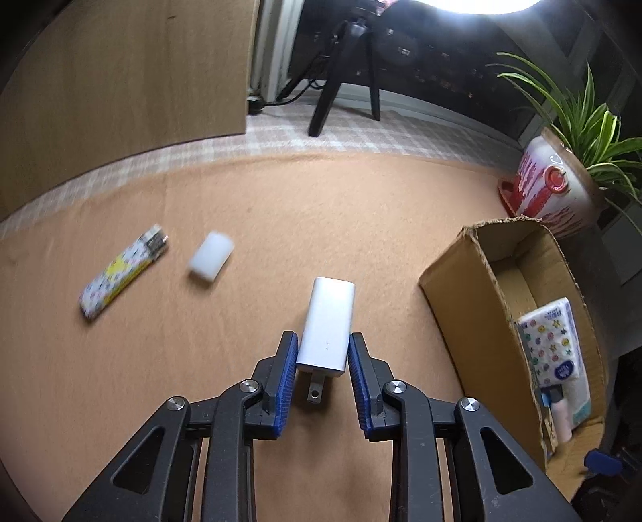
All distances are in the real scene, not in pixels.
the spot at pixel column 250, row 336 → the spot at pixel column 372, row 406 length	0.09 m
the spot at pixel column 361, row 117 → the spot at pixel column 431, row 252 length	0.26 m
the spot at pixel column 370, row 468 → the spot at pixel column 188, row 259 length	0.18 m
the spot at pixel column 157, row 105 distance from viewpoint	0.17 m
